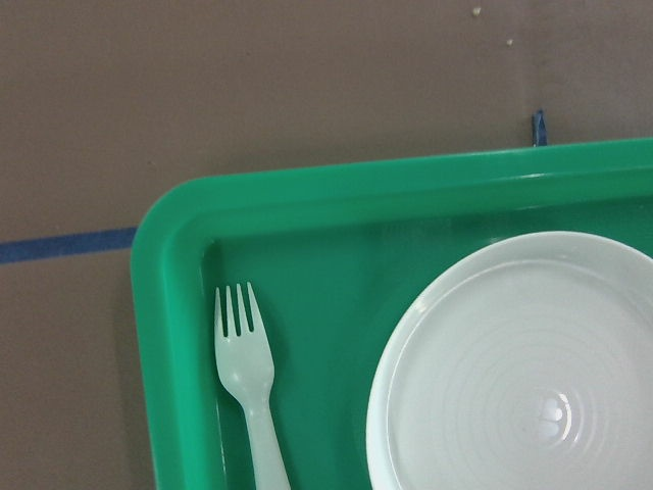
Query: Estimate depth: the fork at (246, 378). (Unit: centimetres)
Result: 22.1 centimetres
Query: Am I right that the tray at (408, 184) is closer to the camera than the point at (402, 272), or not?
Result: yes
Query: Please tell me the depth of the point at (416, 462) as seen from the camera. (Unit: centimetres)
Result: 22.3 centimetres
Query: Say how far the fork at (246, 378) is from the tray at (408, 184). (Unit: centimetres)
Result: 11.6 centimetres
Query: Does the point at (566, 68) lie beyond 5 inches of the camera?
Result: yes
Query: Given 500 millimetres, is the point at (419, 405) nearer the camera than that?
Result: yes
